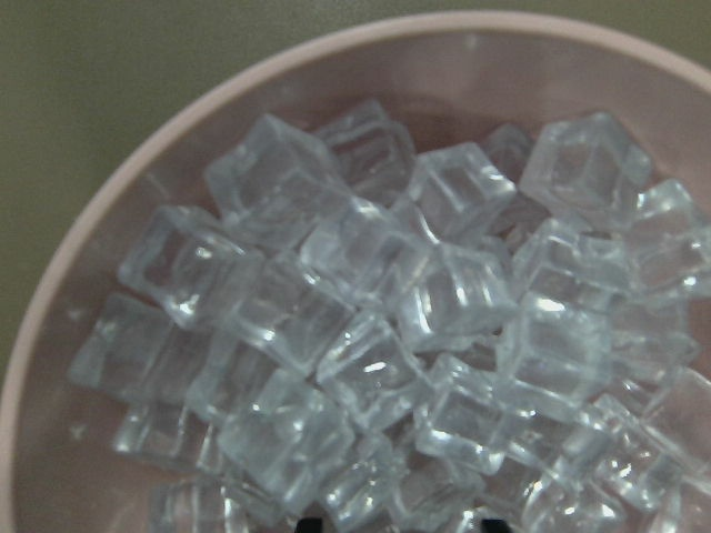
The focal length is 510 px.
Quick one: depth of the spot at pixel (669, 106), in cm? 13.6 cm
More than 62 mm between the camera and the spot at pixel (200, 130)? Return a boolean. true
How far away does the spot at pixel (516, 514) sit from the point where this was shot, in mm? 150 mm
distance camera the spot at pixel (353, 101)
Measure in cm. 13.3 cm
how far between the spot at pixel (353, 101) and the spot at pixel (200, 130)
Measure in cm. 3.9 cm
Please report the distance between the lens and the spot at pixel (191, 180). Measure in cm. 13.0 cm
